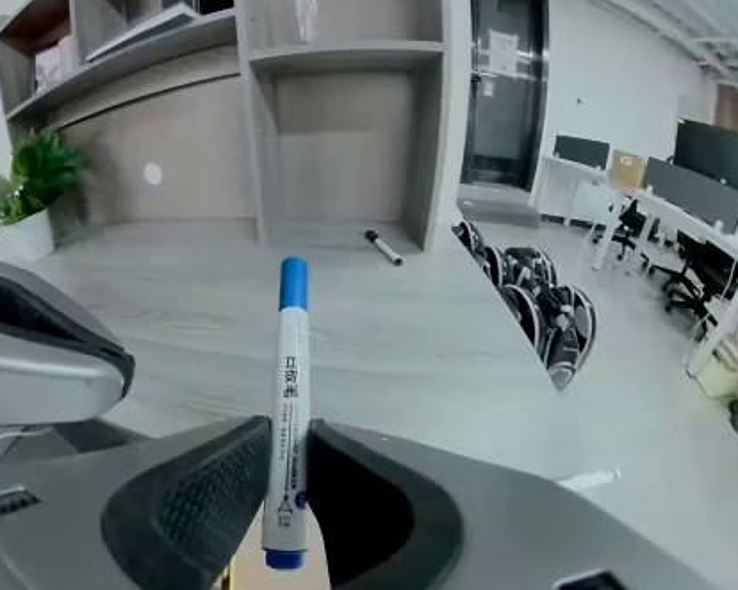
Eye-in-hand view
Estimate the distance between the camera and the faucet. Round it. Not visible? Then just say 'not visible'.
not visible
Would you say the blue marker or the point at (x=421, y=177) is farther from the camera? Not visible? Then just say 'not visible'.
The point at (x=421, y=177).
